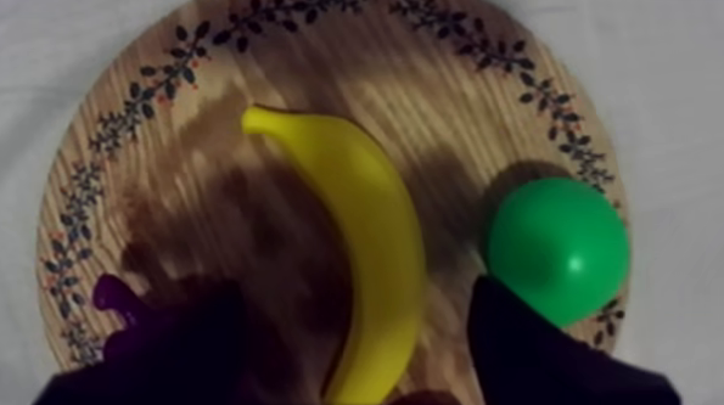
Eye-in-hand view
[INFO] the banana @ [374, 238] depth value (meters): 0.18
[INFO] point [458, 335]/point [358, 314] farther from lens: point [458, 335]
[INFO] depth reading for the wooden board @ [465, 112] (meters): 0.21
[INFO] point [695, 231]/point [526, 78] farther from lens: point [695, 231]
